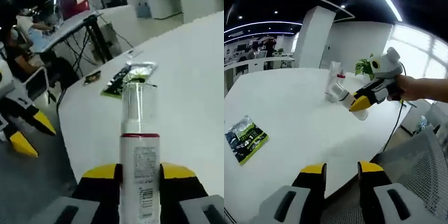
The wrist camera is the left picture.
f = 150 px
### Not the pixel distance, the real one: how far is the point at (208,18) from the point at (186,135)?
0.722 m

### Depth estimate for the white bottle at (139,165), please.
0.097 m

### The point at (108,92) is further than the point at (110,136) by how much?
0.101 m

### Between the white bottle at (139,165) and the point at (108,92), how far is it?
0.307 m

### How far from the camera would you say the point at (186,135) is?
0.220 m

